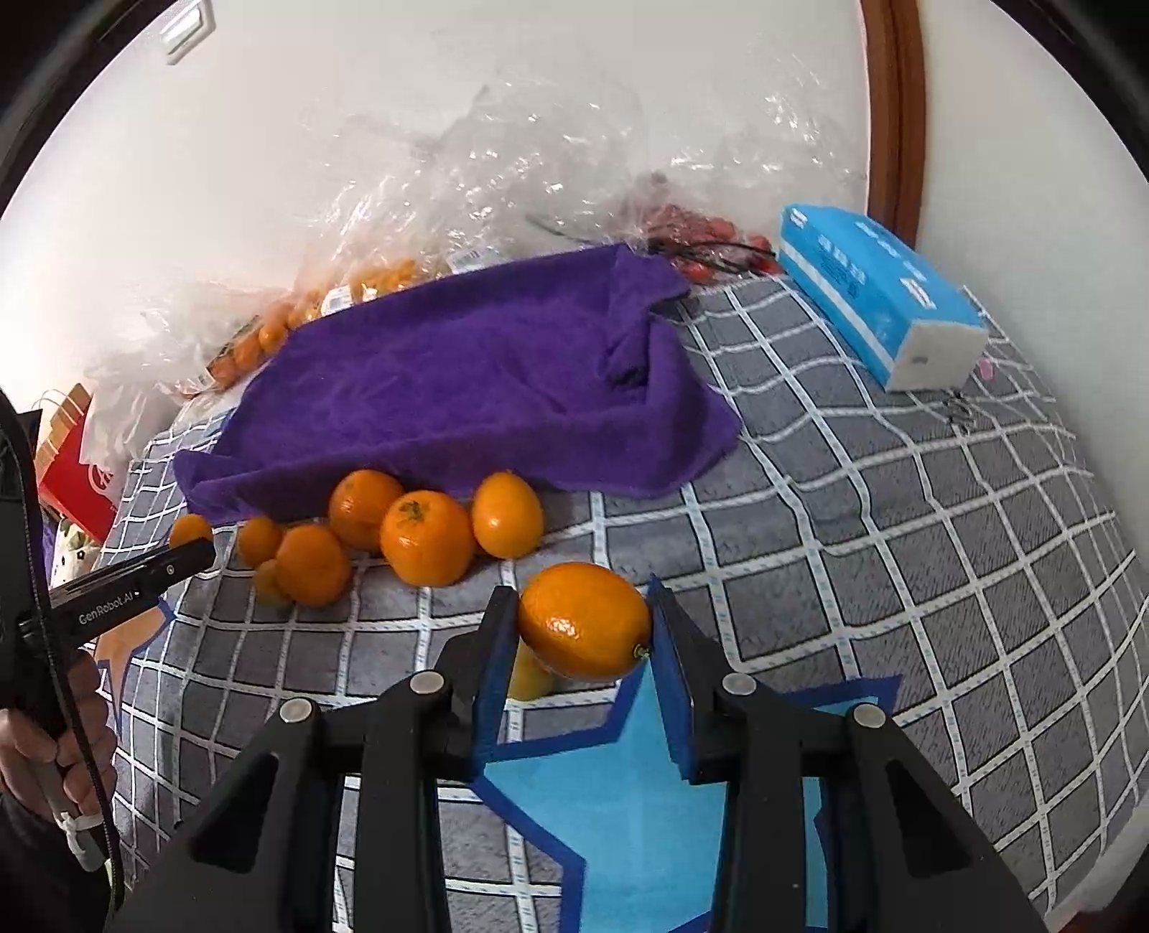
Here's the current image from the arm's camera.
From the camera's view, would pushing the blue tissue pack seen at (915, 331) on its right side make it slide toward the oval orange fruit seen at (584, 620)? yes
If this image were a map with north pointing down, which of the blue tissue pack seen at (915, 331) or the oval orange fruit seen at (584, 620) would lie further north? the oval orange fruit
If this photo were rotated 180 degrees, which would then sit nearer the bottom edge, the oval orange fruit seen at (584, 620) or the blue tissue pack seen at (915, 331)? the blue tissue pack
Scanning the image from right to left, is the blue tissue pack seen at (915, 331) passed before the oval orange fruit seen at (584, 620)? yes
